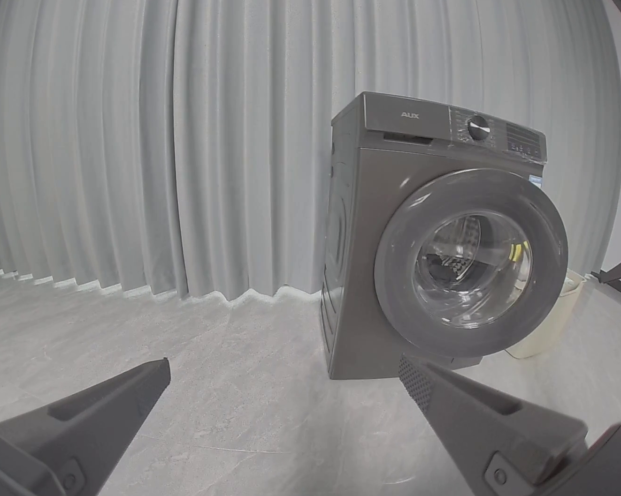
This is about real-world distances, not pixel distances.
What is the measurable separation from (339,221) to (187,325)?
781 mm

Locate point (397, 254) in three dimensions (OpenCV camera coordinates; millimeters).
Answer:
(207, 17, 574)

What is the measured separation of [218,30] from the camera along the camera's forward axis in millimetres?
723

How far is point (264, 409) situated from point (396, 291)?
510mm

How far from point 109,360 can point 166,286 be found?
0.50 metres

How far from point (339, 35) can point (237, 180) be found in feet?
2.57

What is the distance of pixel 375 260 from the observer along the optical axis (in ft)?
1.92

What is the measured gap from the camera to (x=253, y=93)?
0.87 m

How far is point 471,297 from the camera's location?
0.69 m

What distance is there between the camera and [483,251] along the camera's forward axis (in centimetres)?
66.8

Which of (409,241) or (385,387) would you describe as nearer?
(409,241)

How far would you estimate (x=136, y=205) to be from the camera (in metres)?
0.97

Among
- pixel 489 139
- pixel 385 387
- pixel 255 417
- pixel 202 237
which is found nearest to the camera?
pixel 489 139

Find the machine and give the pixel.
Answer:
(440, 247)

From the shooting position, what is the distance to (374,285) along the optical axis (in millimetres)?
631

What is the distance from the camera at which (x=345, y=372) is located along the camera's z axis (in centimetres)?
74.2

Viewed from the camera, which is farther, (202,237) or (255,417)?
(202,237)

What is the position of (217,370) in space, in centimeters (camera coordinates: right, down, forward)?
(-31.5, 43.1, 76.0)
